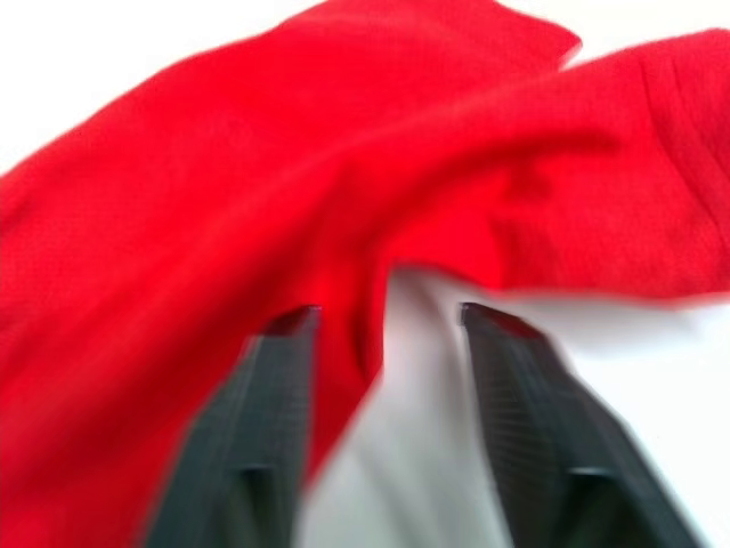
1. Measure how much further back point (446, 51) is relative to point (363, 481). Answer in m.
0.030 m
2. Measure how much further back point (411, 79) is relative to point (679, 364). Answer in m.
0.027 m
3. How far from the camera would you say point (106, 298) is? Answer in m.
0.107 m
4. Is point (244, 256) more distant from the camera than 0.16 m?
no
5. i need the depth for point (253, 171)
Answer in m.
0.116 m
